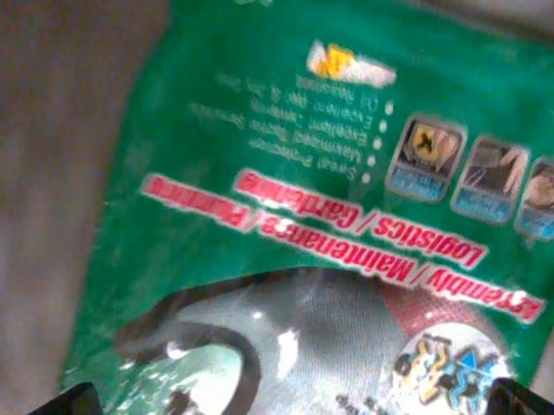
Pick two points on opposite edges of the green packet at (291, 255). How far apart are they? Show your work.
True span ≈ 13.4 cm
Opposite edges: (105, 203), (550, 329)
Apparent span = √((550 - 105)² + (329 - 203)²) = 462 px
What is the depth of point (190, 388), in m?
0.13
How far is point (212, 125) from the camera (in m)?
0.12
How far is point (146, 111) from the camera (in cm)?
12.6
